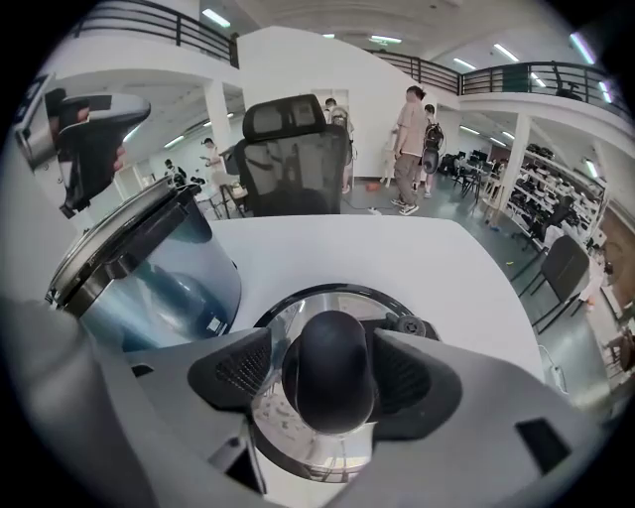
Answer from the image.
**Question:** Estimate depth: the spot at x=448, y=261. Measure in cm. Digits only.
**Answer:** 26.0

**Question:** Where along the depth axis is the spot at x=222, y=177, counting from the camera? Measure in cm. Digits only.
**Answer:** 167.4

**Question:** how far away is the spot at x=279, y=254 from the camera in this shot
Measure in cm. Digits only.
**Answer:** 31.4

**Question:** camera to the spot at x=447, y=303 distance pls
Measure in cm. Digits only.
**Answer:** 20.0

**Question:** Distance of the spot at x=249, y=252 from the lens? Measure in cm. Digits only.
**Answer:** 32.7

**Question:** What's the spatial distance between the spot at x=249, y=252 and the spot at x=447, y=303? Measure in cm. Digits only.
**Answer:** 40.7

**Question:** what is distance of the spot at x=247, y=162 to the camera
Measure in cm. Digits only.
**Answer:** 57.6

